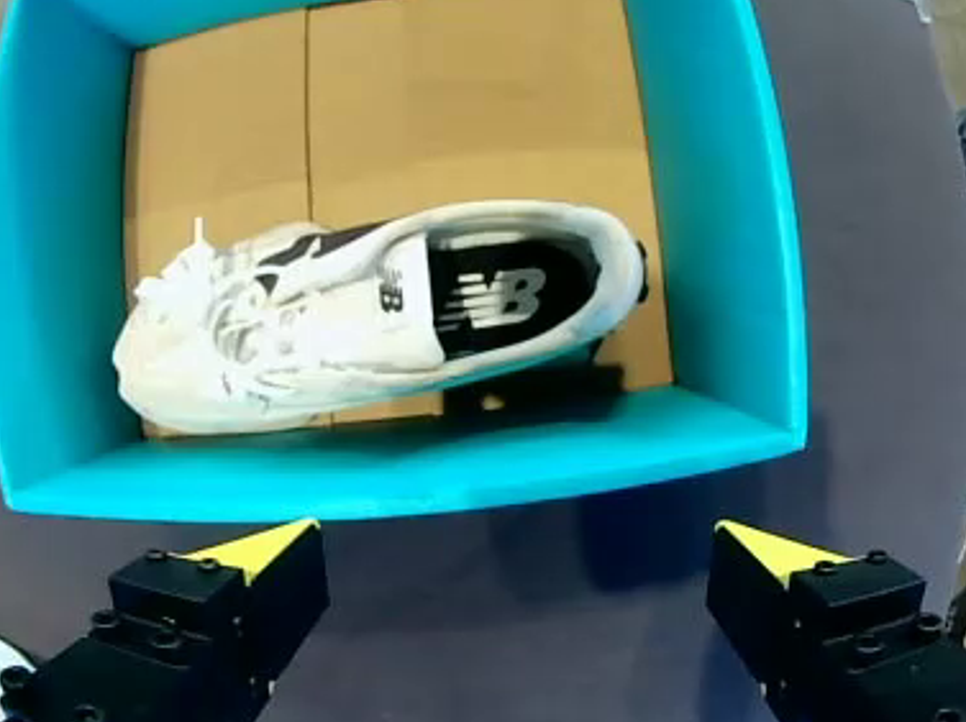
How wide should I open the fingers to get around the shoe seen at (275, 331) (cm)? 7.0cm
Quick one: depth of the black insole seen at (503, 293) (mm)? 267mm
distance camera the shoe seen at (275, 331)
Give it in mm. 217mm
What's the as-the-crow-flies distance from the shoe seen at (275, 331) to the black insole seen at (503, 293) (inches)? 4.4in
